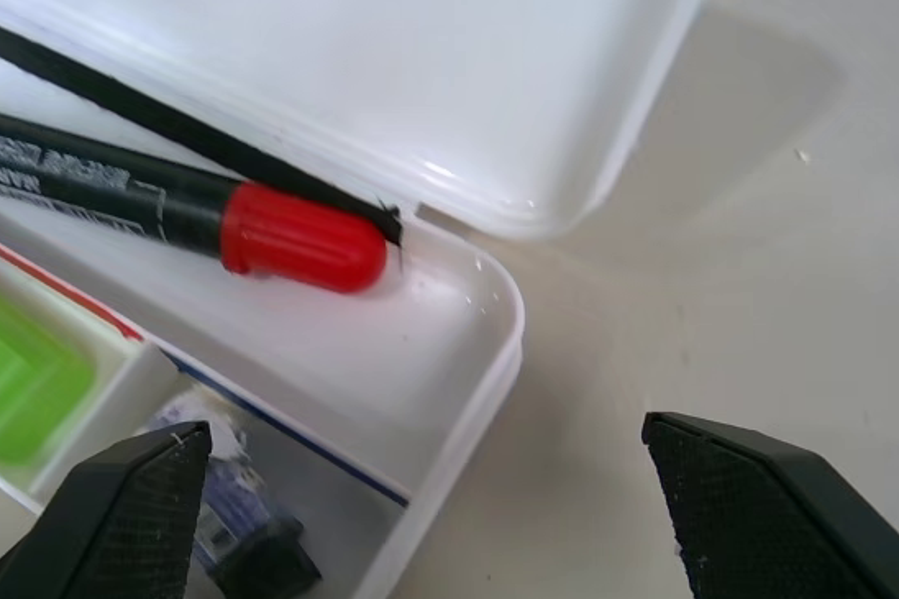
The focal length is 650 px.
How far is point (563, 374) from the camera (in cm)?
13.8
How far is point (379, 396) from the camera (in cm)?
13.8
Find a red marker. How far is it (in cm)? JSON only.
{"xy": [245, 224], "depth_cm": 13.3}
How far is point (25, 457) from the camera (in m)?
0.129
